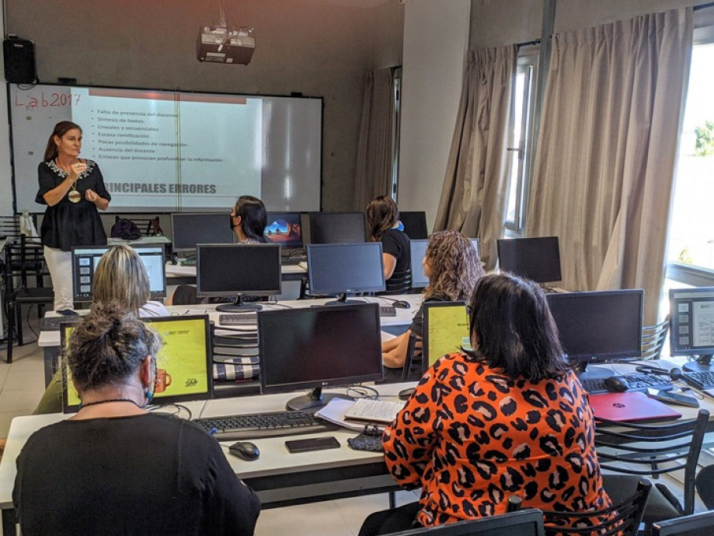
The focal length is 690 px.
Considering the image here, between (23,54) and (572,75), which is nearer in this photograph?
(572,75)

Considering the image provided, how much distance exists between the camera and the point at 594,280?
14.8 ft

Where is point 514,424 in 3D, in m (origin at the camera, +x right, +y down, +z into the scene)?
(0.39, 0.39, 1.71)

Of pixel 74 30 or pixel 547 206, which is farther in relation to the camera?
pixel 74 30

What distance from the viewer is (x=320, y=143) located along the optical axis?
329 inches

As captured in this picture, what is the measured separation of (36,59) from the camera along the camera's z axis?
711 cm

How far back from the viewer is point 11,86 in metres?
7.00

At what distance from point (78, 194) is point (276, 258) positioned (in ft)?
4.87

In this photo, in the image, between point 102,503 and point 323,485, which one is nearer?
point 102,503

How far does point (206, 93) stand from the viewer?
25.3 feet

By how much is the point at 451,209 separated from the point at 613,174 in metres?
2.04

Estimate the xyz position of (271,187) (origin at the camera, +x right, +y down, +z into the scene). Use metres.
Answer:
(-1.02, -0.96, 8.21)

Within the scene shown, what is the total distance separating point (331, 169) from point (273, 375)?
6.21m

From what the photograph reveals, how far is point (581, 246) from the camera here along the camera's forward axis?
4600mm

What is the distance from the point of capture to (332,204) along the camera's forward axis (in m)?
8.65

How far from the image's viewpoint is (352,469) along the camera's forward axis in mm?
2214

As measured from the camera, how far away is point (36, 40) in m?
7.09

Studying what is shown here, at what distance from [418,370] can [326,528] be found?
0.88 meters

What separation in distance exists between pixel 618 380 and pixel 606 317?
28 centimetres

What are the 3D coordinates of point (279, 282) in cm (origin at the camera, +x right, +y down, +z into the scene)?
(-45, 8, 402)

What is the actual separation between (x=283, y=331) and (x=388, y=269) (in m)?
2.18

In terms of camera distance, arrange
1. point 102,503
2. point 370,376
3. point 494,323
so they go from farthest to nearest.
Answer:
point 370,376 > point 494,323 > point 102,503

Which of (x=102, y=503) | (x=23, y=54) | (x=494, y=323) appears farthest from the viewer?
(x=23, y=54)
